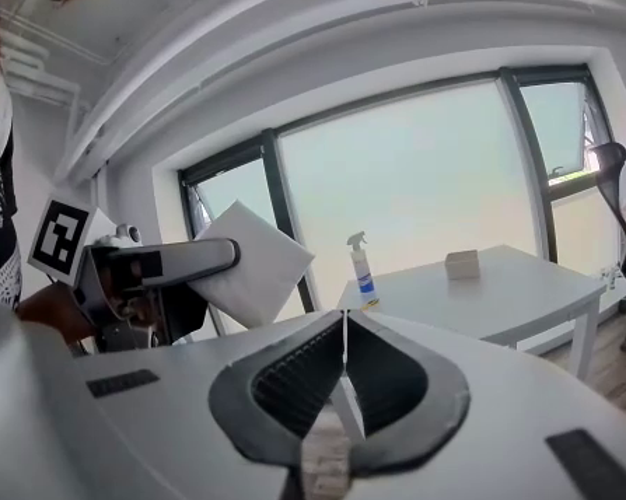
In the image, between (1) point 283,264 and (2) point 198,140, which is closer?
(1) point 283,264

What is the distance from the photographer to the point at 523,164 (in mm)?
874

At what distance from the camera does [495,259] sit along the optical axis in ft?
2.17

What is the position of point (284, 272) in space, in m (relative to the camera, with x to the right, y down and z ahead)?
(-0.026, 0.021, 0.198)

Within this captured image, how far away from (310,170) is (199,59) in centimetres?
89.8

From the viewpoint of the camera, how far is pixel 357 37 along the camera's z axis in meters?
0.76

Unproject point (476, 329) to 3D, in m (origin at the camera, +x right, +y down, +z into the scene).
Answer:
(0.359, 0.198, 0.393)

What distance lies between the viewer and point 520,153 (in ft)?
2.84

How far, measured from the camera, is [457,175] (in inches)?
41.42

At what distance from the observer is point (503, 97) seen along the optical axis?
2.624 ft

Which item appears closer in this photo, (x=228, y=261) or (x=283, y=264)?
(x=228, y=261)

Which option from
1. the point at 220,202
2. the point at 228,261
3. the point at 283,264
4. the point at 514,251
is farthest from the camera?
the point at 220,202

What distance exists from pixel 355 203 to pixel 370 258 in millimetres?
366

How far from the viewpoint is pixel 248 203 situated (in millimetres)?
1551

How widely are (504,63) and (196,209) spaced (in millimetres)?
2507

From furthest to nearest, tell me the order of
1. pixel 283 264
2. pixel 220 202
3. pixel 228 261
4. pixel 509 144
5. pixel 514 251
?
pixel 220 202, pixel 509 144, pixel 514 251, pixel 283 264, pixel 228 261

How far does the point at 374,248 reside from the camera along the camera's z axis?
4.312ft

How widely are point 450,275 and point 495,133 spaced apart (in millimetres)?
1061

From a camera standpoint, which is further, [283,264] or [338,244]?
[338,244]

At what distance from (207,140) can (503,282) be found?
5.510 feet

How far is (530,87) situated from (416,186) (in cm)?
116.7

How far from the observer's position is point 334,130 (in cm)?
123.6

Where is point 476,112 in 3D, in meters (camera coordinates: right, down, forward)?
(1.019, -0.843, 0.911)
